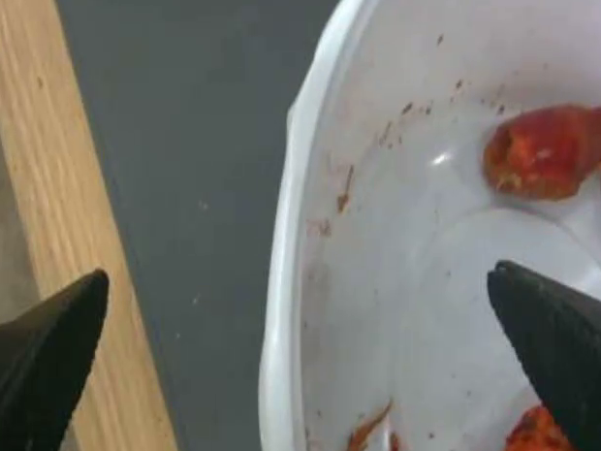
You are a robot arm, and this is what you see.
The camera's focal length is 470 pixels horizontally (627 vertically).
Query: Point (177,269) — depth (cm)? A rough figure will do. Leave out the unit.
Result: 18
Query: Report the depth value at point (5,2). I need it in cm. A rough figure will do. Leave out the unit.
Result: 19
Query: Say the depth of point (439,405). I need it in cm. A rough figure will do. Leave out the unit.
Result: 18
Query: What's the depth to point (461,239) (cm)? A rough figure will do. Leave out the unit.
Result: 20
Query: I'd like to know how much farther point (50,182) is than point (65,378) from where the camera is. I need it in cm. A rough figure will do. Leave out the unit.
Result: 9
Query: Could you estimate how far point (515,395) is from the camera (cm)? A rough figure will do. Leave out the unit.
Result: 19
